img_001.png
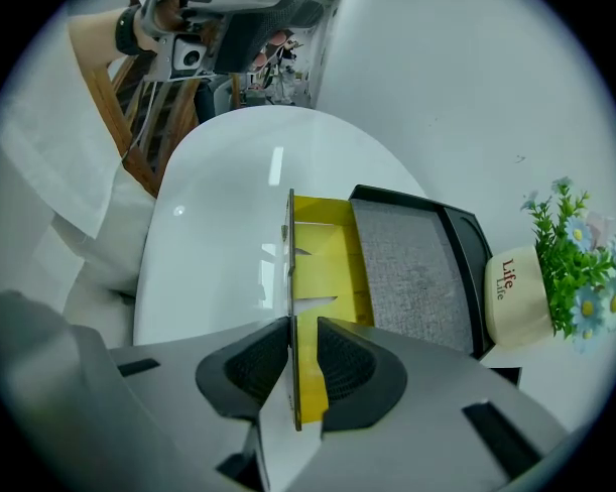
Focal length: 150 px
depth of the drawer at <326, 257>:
7 in.
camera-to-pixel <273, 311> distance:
6 in.
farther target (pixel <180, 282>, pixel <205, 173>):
Pixel <205, 173>.
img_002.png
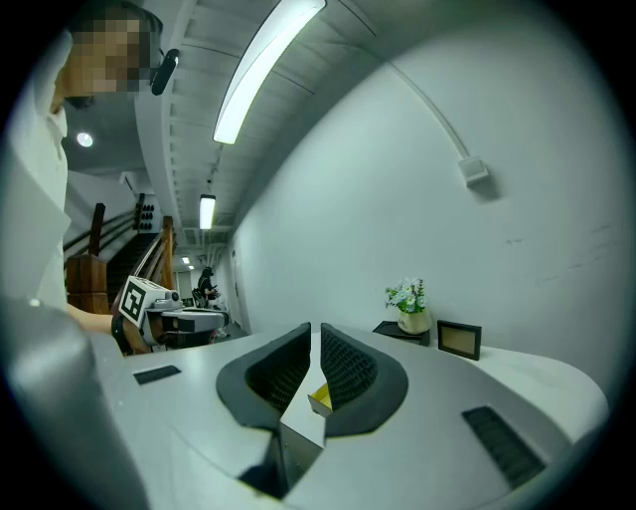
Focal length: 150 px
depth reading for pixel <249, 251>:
85 in.
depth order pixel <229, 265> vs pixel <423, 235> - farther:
Pixel <229, 265>.
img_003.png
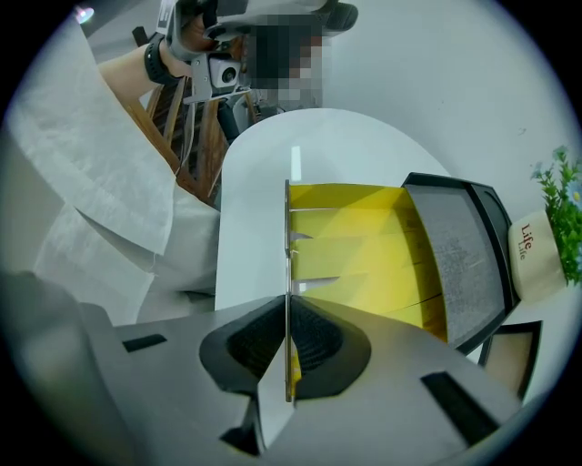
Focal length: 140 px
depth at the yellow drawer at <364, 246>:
6 in.
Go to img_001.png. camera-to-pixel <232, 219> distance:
8 in.
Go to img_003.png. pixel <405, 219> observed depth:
6 in.
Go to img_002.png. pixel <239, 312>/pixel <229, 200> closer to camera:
Pixel <229, 200>.
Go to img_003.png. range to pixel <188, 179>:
28 in.
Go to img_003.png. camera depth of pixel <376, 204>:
6 in.
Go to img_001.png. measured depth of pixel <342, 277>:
7 in.
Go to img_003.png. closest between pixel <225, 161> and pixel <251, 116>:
Pixel <225, 161>.
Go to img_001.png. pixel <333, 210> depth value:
7 in.
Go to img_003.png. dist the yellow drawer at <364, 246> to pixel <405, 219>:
3 in.
